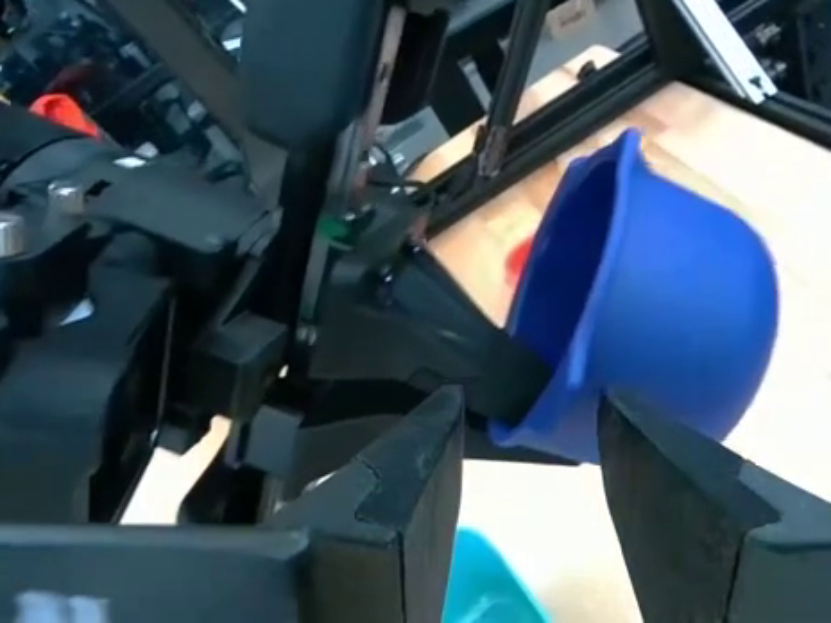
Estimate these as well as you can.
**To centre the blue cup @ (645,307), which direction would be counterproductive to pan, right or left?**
Left

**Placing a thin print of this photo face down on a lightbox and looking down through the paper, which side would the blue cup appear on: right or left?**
Left

